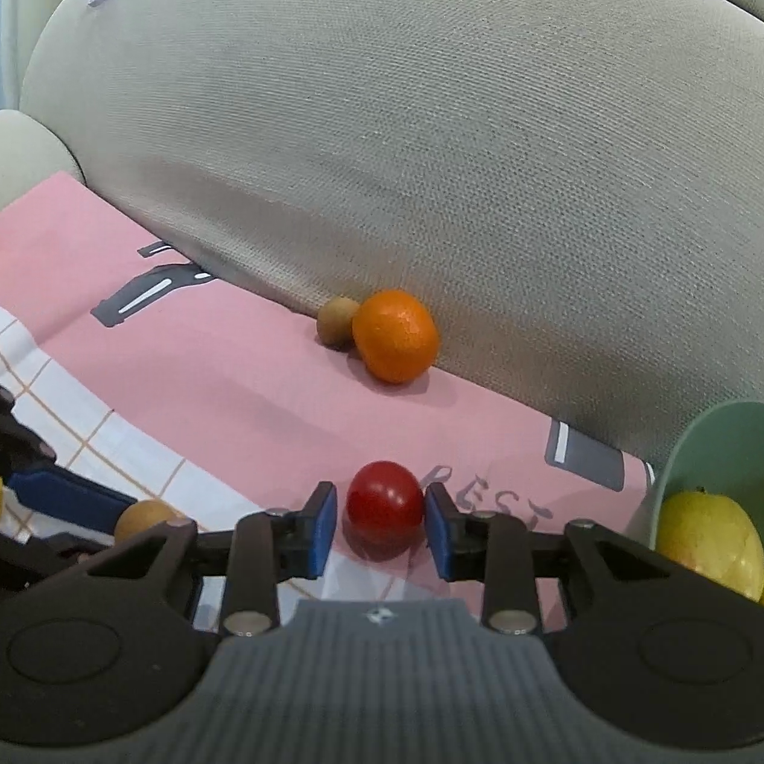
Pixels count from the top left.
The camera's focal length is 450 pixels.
Suppose a cable pulls the red tomato seen at (383, 506) and the orange seen at (393, 332) toward the lens at the same speed. Does the red tomato seen at (383, 506) arrive first? Answer: yes
Suppose one were moved onto the camera's line of sight to the other, both keeping their distances. Which of the red tomato seen at (383, 506) or the orange seen at (393, 332) would do the blocking? Answer: the red tomato
If this photo were turned upside down, which would then appear higher in it: the orange seen at (393, 332) or the red tomato seen at (383, 506)? Answer: the red tomato
If this image were a map with north pointing up, which of the red tomato seen at (383, 506) or the orange seen at (393, 332) would lie further north? Answer: the orange
